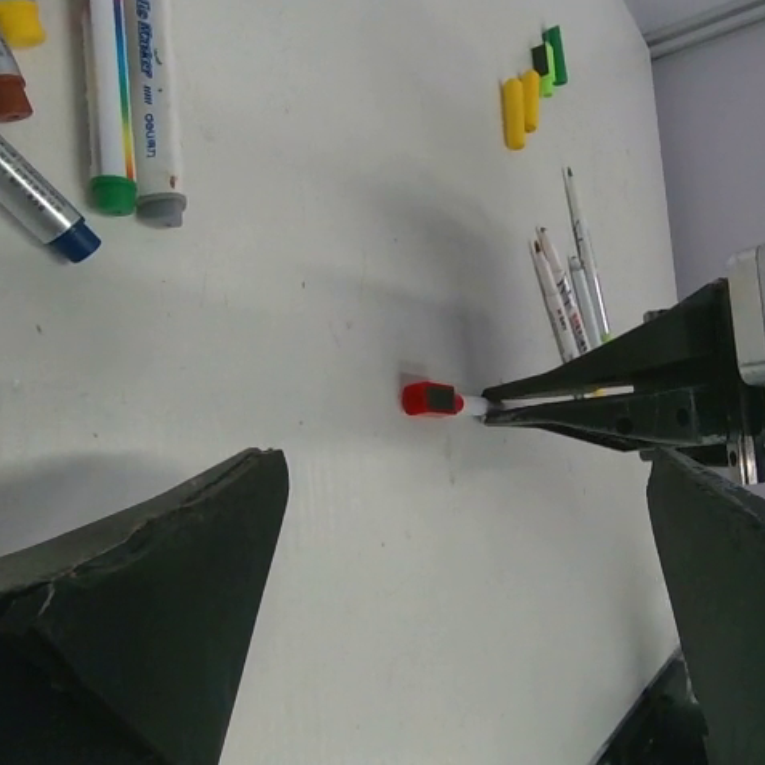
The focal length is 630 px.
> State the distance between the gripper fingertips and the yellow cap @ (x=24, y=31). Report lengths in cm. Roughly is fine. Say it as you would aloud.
Fourteen centimetres
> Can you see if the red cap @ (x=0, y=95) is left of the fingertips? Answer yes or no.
Yes
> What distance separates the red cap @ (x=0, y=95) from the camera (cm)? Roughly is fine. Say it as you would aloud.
Fourteen centimetres
